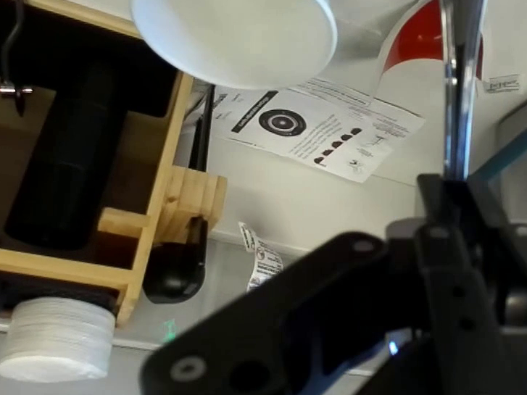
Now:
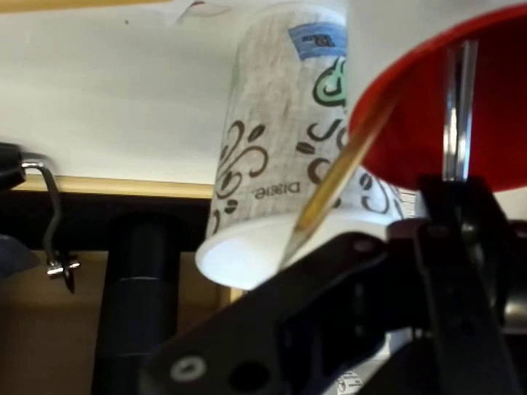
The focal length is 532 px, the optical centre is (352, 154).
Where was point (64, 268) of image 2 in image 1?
[17, 90]
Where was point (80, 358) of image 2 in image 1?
[16, 178]
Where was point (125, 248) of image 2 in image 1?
[80, 77]
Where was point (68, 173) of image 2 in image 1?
out of view
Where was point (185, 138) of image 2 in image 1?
out of view
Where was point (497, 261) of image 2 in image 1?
on the gripper
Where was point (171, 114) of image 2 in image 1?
out of view
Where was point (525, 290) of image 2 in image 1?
on the gripper
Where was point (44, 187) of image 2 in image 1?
out of view
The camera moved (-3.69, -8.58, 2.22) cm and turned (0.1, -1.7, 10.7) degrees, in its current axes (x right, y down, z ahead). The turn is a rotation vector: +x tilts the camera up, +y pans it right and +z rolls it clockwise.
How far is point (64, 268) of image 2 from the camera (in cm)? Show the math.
Match in image 1: (17, 90)
Lens distortion: small
With the camera's turn undone = (17, 90) rotated by (-0.1, 1.7, -10.7) degrees = (33, 153)
Disparity in y = 153 - 268 = -115 px
Pixels from centre = 153 - 154 = -1 px
Depth = (focal length × move down - pixels from centre × move ahead) / disparity = (532 × (-8.58) - (-1) × 2.22) / (-115) = (-4564.56 - (-2.22)) / (-115) = -4562.34 / (-115) = 39.7 cm
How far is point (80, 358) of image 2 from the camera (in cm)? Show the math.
Match in image 1: (16, 178)
Lens distortion: small
With the camera's turn undone = (16, 178) rotated by (-0.1, 1.7, -10.7) degrees = (48, 238)
Disparity in y = 238 - 358 = -120 px
Pixels from centre = 238 - 154 = 84 px
Depth = (focal length × move down - pixels from centre × move ahead) / disparity = (532 × (-8.58) - 84 × 2.22) / (-120) = (-4564.56 - 186.48) / (-120) = -4751.04 / (-120) = 39.6 cm
